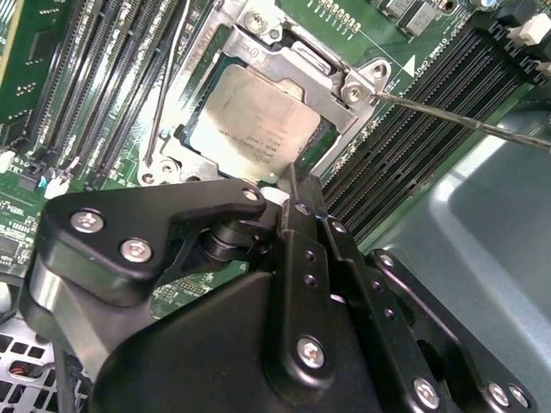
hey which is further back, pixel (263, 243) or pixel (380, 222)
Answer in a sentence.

Between pixel (263, 243) and pixel (380, 222), the one lying at greater depth is pixel (380, 222).

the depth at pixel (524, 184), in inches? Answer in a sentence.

Measured from the camera, pixel (524, 184) is 5 inches away.

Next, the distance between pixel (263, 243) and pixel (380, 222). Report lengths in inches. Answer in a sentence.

The direct distance between pixel (263, 243) and pixel (380, 222) works out to 3 inches.

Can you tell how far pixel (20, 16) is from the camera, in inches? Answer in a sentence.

Pixel (20, 16) has a depth from the camera of 4 inches.

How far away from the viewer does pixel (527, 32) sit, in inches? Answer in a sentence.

The distance between the lens and pixel (527, 32) is 5 inches.

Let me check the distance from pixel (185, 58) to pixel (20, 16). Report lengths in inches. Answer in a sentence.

Going straight from pixel (185, 58) to pixel (20, 16) covers 2 inches.

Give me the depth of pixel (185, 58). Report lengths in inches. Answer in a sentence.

From the look of it, pixel (185, 58) is 5 inches from the camera.

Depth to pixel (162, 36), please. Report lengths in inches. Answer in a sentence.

The camera sees pixel (162, 36) at a depth of 5 inches.

